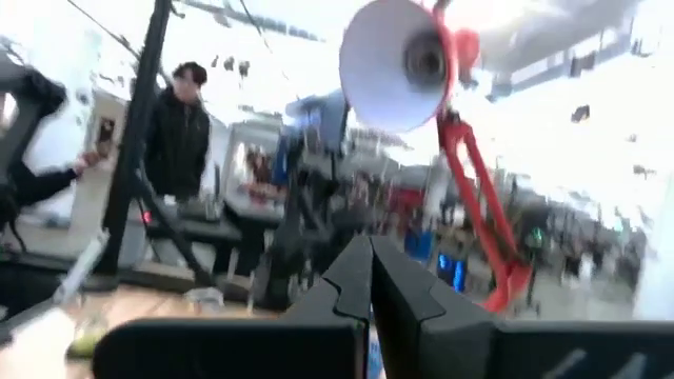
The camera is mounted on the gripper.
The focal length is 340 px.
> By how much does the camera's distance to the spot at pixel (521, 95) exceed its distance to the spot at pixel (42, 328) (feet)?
13.4 ft.
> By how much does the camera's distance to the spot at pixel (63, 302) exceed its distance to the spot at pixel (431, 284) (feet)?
1.7 ft.
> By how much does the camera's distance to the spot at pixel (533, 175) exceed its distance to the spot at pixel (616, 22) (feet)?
3.5 ft.
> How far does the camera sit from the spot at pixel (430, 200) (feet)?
16.0 ft.
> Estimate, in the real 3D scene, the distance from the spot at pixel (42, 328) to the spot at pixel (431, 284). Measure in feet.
2.1 ft.
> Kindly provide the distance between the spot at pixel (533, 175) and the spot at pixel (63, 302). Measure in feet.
17.1 ft.
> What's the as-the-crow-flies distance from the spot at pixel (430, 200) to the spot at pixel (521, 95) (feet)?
6.1 ft.
